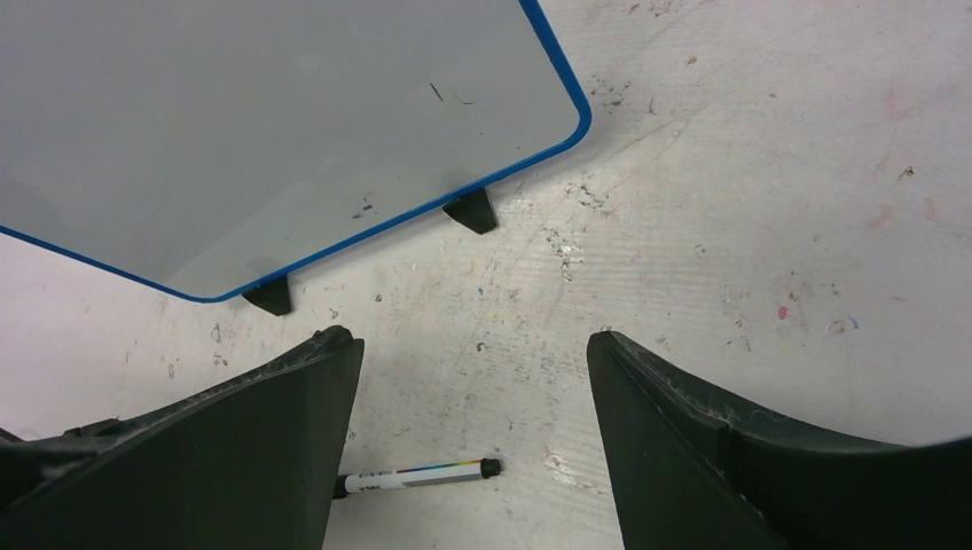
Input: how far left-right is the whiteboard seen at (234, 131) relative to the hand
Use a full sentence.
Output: The sideways correction needed to align the end effector with the whiteboard is 11.0 centimeters left.
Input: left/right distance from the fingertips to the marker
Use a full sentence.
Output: To line the gripper up with the marker, it needs to move 0.2 centimeters right.
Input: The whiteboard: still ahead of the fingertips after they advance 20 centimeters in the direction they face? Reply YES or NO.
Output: NO
